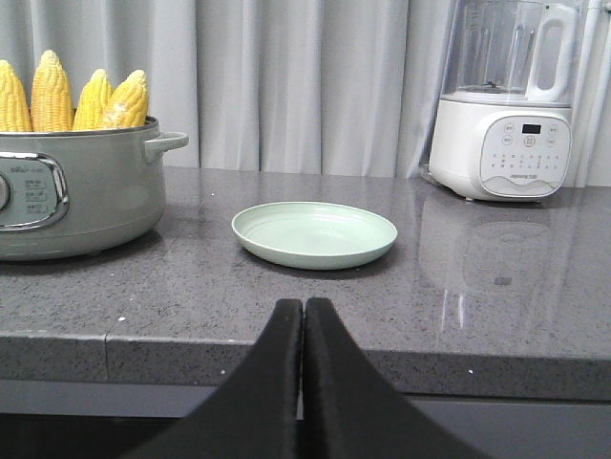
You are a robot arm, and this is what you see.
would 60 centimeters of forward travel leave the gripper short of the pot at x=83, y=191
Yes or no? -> No.
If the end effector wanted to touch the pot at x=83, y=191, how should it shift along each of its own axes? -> 21.4 centimeters to the left / 7.4 centimeters down / 33.9 centimeters forward.
